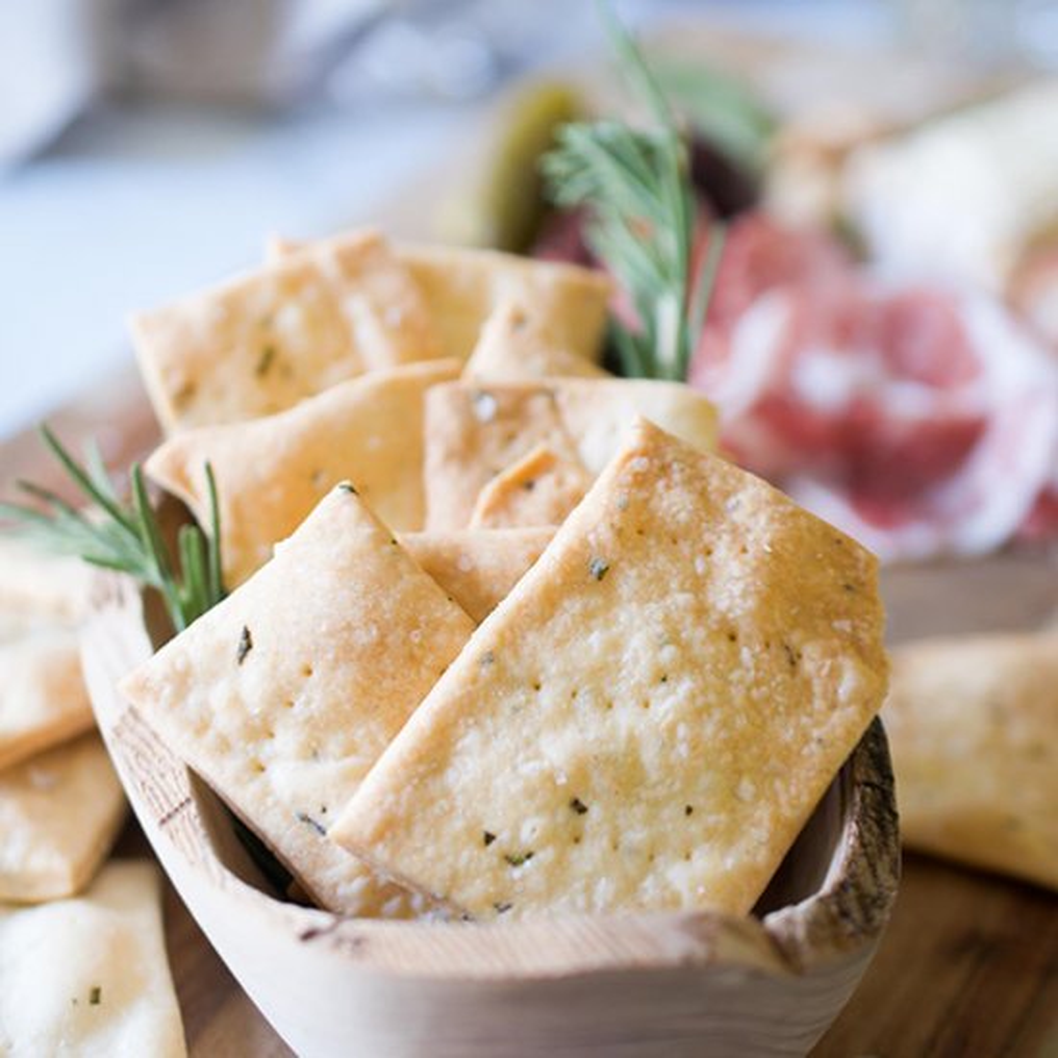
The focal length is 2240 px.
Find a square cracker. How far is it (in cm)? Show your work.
Pixel: (637, 703)
Endpoints: (418, 887), (837, 533)
Span in the image = sqrt((837 - 418)^2 + (887 - 533)^2) = 549 px
True span ≈ 6.3 cm
Depth = focal length * true span / span in the image = 2240 * 6.3 / 549 = 25.7 cm
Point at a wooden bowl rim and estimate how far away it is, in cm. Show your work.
Pixel: (522, 939)
Endpoints: (124, 783), (874, 939)
Span in the image = sqrt((874 - 124)^2 + (939 - 783)^2) = 766 px
True span ≈ 8.3 cm
Depth = focal length * true span / span in the image = 2240 * 8.3 / 766 = 24.3 cm
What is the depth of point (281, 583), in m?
0.27
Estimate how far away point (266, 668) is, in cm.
26.6
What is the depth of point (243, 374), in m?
0.33
